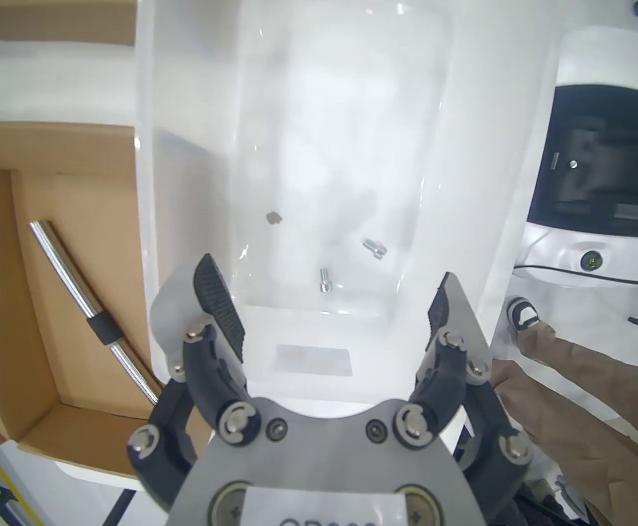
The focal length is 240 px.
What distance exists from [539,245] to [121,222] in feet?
2.42

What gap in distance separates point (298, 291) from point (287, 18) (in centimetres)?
22.9

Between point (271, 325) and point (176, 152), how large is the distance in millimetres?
174

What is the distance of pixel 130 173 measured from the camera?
19.8 centimetres

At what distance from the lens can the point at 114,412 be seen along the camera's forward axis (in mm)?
257

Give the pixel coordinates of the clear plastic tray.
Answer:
(319, 99)

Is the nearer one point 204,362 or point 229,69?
point 204,362

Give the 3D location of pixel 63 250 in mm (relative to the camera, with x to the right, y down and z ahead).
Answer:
(-247, -12, 212)

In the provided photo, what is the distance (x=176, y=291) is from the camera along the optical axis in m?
0.09

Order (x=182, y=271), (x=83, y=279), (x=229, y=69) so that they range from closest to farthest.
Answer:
(x=182, y=271) → (x=229, y=69) → (x=83, y=279)

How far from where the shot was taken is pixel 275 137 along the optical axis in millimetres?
200

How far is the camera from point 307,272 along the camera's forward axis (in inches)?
9.26

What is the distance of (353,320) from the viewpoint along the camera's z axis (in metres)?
0.25

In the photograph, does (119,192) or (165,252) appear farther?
(119,192)

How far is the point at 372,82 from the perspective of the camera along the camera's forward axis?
0.631 ft

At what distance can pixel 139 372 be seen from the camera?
24.6 cm

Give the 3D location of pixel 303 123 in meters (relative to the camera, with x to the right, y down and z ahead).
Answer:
(-0.013, -0.117, 0.198)

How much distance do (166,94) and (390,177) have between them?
0.571 ft
